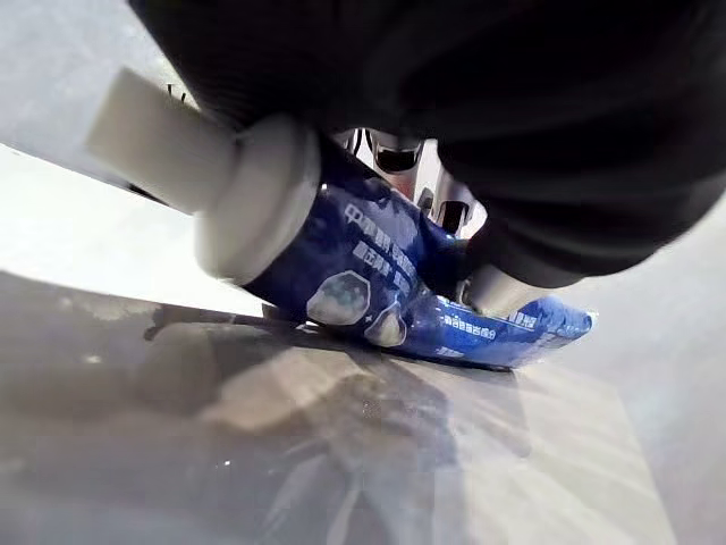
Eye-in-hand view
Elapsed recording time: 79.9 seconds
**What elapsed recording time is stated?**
The stated elapsed recording time is 79.9 seconds.

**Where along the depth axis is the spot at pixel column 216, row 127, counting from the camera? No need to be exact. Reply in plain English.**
Depth: 73 mm.

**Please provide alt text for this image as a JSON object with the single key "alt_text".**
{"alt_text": "A crumpled blue tube with a white cap, seen close up beneath a dark object, above a shiny grey surface."}

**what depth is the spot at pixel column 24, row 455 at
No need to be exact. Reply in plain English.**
About 65 mm.

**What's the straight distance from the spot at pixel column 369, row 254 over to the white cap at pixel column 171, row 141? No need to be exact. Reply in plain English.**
Around 49 mm.

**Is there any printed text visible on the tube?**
Yes, there is printed text visible on the tube.

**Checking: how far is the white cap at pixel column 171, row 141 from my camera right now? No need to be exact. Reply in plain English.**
It's 71 mm away.

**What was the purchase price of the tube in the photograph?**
The purchase price of the tube cannot be determined from the photograph.

